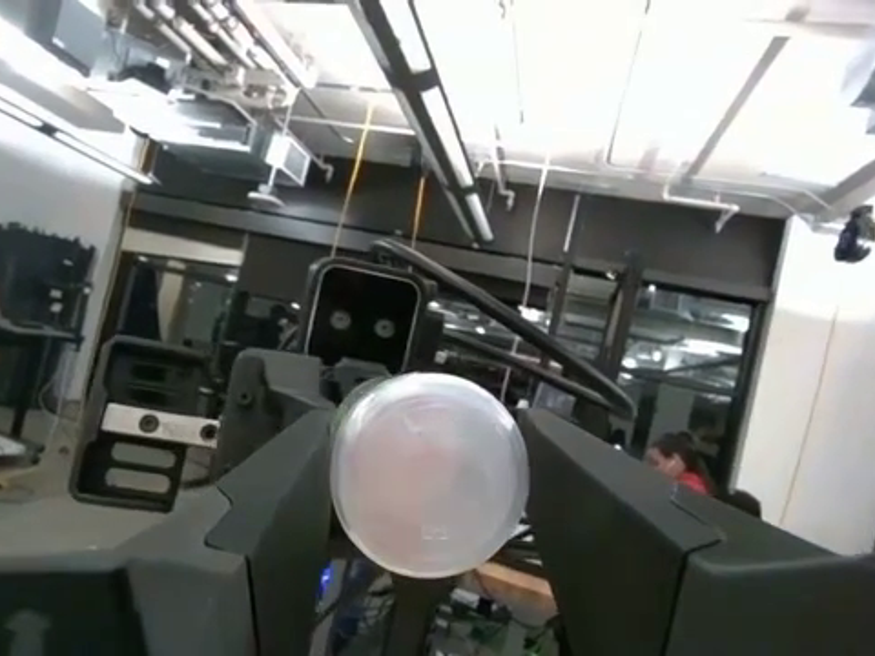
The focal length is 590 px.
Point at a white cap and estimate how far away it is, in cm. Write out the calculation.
Location: (429, 458)
Opposite edges: (429, 374), (429, 576)
Apparent size = 576 - 374 = 202 px
Physical size: about 3.3 cm
Depth = focal length * physical size / apparent size = 590 * 3.3 / 202 = 9.6 cm
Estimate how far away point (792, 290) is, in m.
3.896
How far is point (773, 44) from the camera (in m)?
2.597
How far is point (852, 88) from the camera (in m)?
2.494
